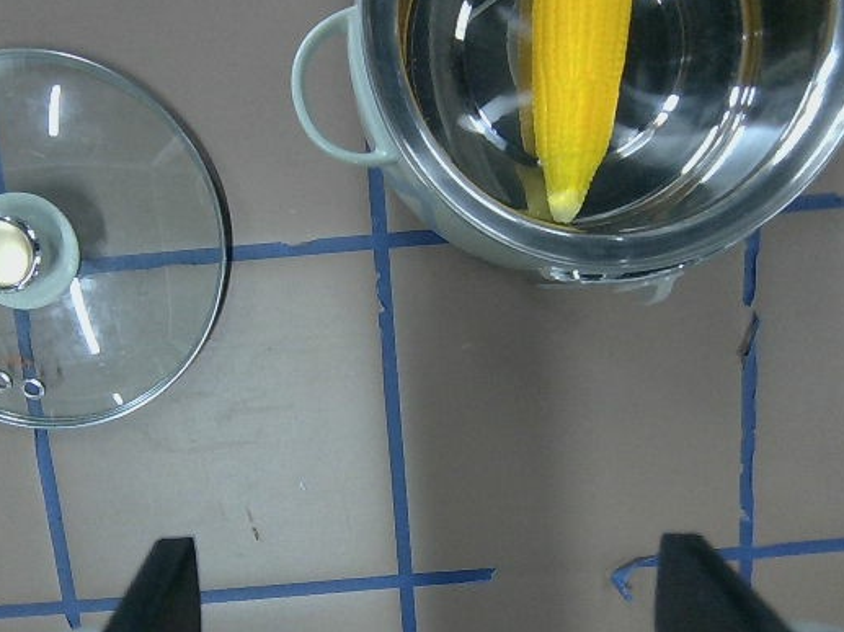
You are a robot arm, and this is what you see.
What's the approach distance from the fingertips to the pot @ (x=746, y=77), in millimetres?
roughly 264 millimetres
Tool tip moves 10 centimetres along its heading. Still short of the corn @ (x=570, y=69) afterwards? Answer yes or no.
yes
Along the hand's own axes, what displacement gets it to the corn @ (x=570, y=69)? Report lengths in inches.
right by 3.2 inches, up by 5.5 inches, forward by 10.0 inches
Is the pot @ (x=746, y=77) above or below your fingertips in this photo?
above
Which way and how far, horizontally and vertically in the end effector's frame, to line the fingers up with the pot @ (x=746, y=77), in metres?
right by 0.173 metres, up by 0.136 metres
